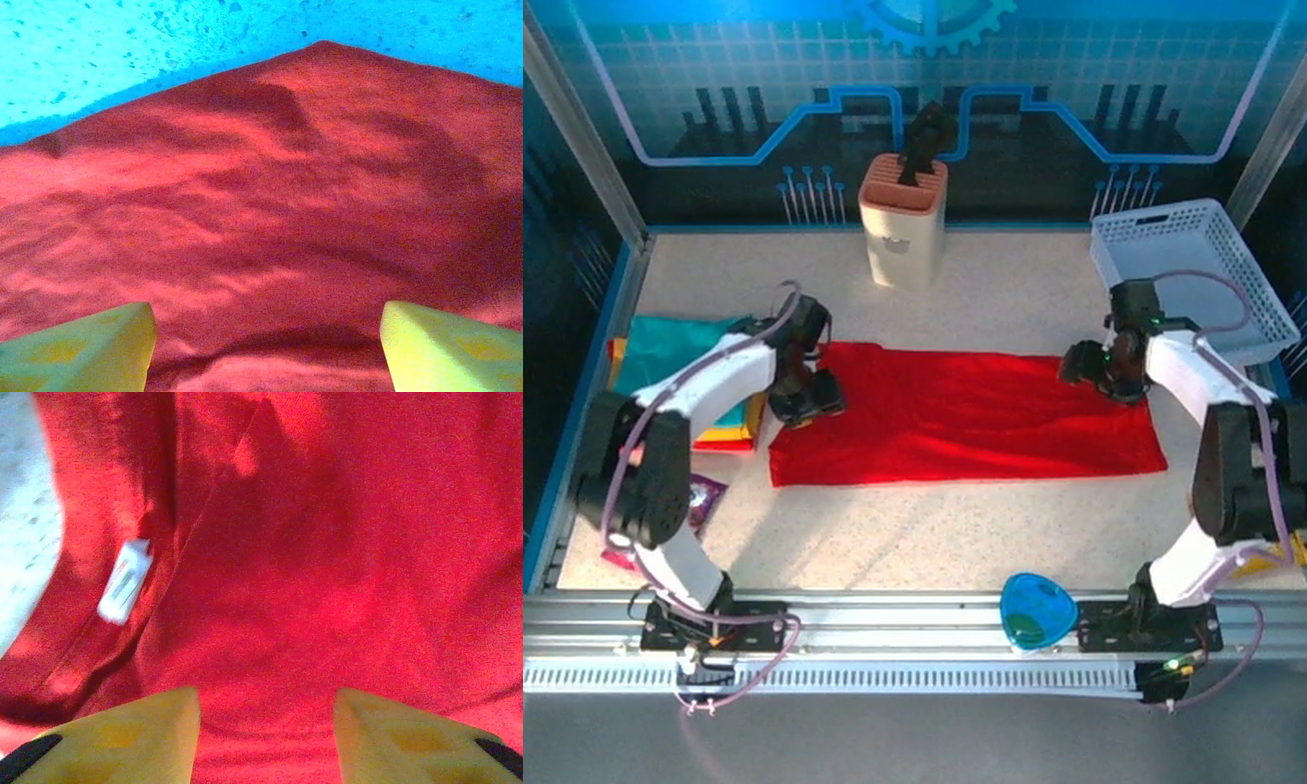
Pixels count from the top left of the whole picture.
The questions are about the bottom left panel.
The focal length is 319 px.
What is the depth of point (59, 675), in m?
0.123
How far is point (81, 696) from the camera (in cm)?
12.8
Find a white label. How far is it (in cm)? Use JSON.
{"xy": [124, 581], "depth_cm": 10.9}
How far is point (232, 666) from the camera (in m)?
0.136
